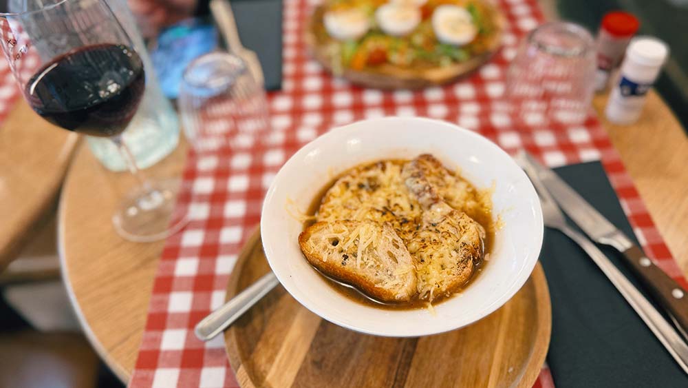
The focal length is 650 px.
The longest visible dimension of the white shaker bottle at (636, 79) is 81 millimeters.
A grasp on the clear drinking glass at (553, 74) requires a jaw opening of about 81 millimeters.
The distance from the white shaker bottle at (636, 79) to the clear drinking glass at (553, 74) is 83 millimeters.
